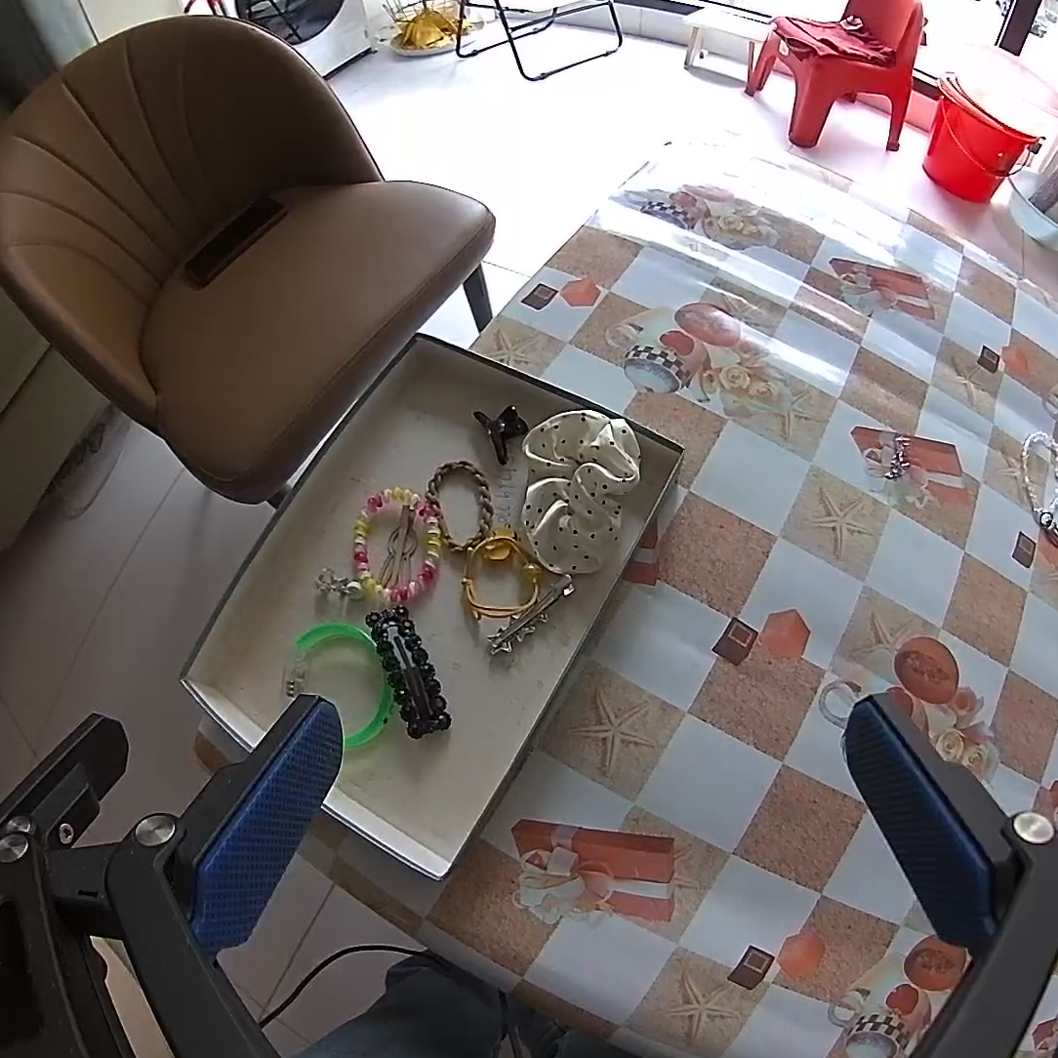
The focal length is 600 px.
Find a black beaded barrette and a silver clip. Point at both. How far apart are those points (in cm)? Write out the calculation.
Black beaded barrette: at (404, 659), depth ~ 33.6 cm
Silver clip: at (523, 624), depth ~ 35.1 cm
Difference across the image ~ 7.3 cm
Depth difference = 35.1 - 33.6 = 1.5 cm
Total distance = sqrt(difference across the image**2 + depth difference**2) = sqrt(7.3**2 + 1.5**2) = 7.5 cm
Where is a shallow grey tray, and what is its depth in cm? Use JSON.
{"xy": [415, 795], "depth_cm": 31.9}
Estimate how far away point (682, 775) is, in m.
0.328
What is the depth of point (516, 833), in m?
0.317
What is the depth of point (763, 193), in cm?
50.2
